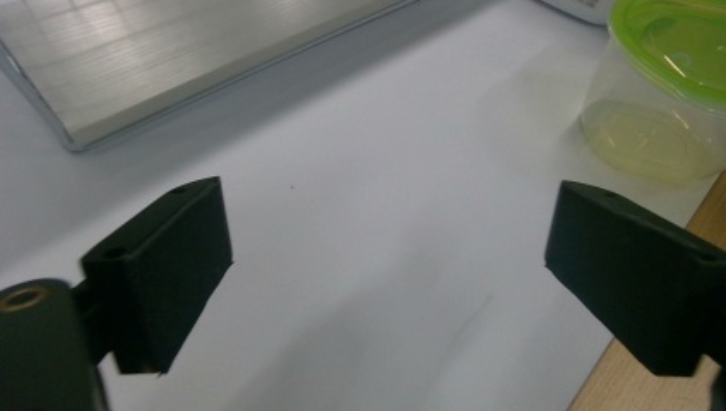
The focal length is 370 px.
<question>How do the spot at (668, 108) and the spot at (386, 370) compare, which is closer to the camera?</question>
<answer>The nearer one is the spot at (386, 370).</answer>
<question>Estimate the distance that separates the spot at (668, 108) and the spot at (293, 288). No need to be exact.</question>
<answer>About 19cm.</answer>
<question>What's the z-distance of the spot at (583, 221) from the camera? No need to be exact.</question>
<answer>It's 9cm away.</answer>
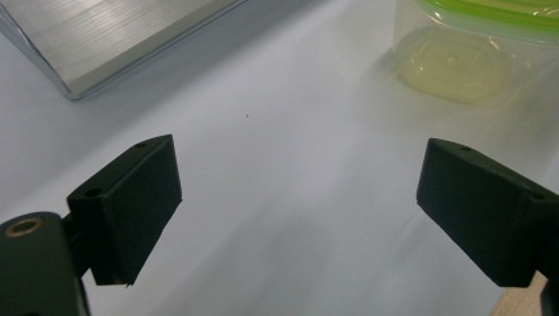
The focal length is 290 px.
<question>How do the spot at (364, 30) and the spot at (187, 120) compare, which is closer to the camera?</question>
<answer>The nearer one is the spot at (187, 120).</answer>
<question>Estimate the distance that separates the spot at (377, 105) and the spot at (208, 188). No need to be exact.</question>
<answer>About 11cm.</answer>
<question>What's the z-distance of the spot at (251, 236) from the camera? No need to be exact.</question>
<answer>It's 13cm away.</answer>
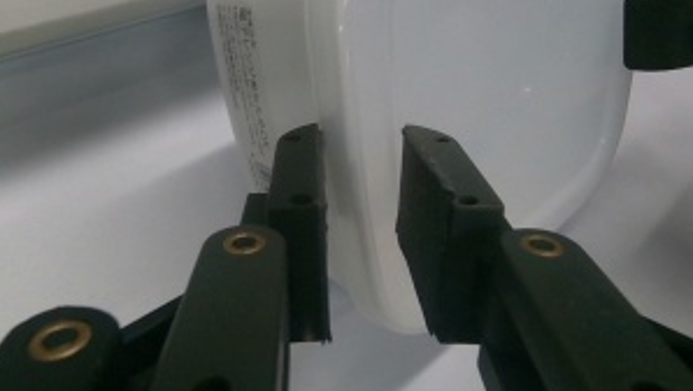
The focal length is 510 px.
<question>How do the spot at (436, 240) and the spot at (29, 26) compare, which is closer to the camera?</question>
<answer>The nearer one is the spot at (436, 240).</answer>
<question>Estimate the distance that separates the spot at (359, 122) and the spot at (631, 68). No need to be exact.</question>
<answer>About 11cm.</answer>
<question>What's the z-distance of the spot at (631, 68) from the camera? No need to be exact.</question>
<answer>It's 16cm away.</answer>
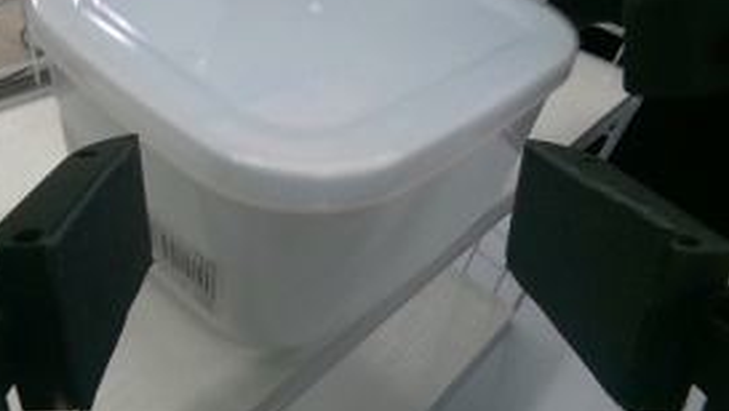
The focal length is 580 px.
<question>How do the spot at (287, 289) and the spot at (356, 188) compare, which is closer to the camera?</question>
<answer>The nearer one is the spot at (356, 188).</answer>
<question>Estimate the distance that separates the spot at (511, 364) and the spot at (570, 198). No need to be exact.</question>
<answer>About 34cm.</answer>
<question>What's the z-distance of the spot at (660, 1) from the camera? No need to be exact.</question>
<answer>It's 13cm away.</answer>
